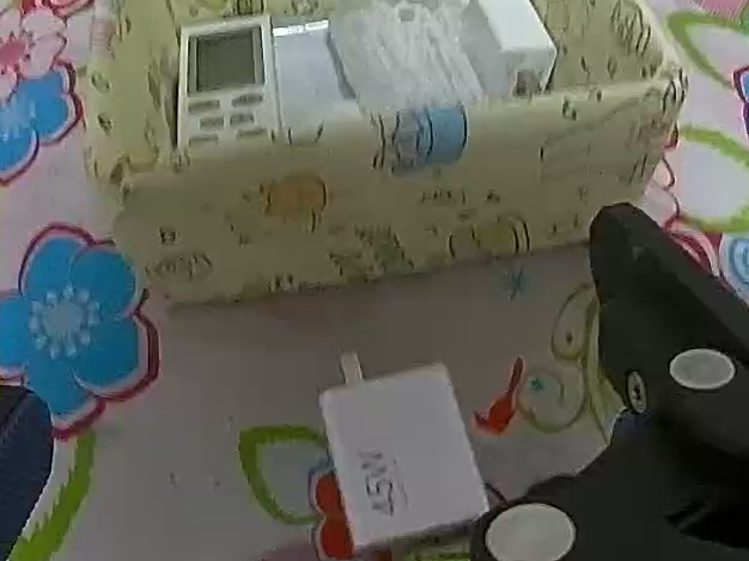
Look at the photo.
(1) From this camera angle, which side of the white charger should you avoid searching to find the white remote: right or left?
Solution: Right
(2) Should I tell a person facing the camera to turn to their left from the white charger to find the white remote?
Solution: No
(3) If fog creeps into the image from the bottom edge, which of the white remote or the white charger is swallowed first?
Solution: The white charger
